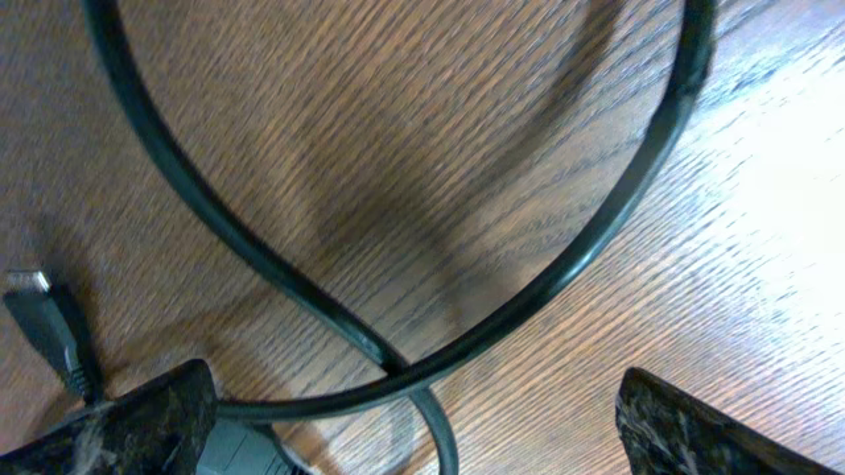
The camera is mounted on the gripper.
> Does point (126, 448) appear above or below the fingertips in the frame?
In the frame, point (126, 448) is below the fingertips.
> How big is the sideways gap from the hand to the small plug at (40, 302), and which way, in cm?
For the small plug at (40, 302): 11.4cm left.
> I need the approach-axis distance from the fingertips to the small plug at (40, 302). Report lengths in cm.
Roughly 3.5cm.
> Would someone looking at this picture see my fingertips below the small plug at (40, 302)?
Yes.
